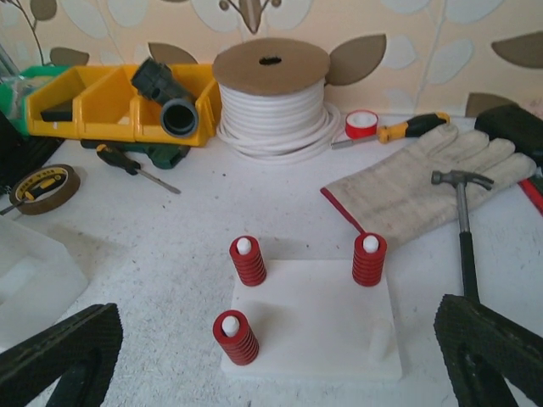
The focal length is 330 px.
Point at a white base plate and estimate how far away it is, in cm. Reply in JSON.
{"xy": [314, 314], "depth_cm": 32.3}
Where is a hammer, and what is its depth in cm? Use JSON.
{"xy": [462, 229], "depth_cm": 35.3}
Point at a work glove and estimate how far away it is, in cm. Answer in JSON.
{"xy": [424, 182], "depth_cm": 41.1}
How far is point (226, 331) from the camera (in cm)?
26.2
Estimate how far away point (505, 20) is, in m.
0.451
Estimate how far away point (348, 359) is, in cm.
29.0
